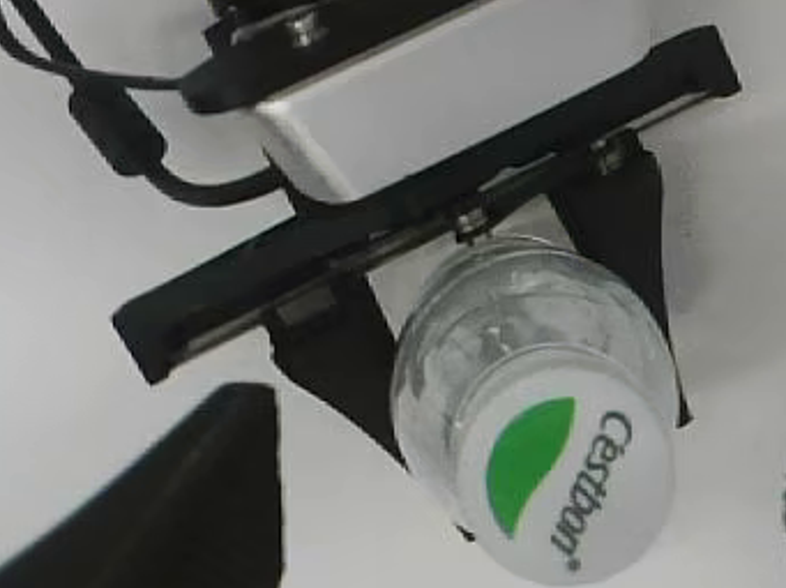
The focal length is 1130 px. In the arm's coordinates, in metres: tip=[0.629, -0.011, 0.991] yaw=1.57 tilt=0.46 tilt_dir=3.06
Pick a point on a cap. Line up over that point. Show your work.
Cap: pixel (570, 490)
Going straight down, the gripper lands at: (532, 419)
Offset right in the image ≈ 0.005 m
Offset up in the image ≈ -0.010 m
Image right, in the arm's axes = (cos(yaw), sin(yaw)) = (cos(1.57), sin(1.57)) = (0.001, 1.000)
Image up, in the arm's axes = (-sin(yaw), cos(yaw)) = (-1.000, 0.001)
Move = offset right × image right + offset up × image up = 0.005 × (0.001, 1.000) + (-0.010) × (-1.000, 0.001) = (0.010, 0.005) m
Goal = tip + move = (0.629, -0.011) + (0.010, 0.005) = (0.639, -0.006) m
Distance to move = √(0.010² + 0.005²) = 0.011 m
Lined up before moving (within 0.02 m)? 0.011 < 0.02, so yes
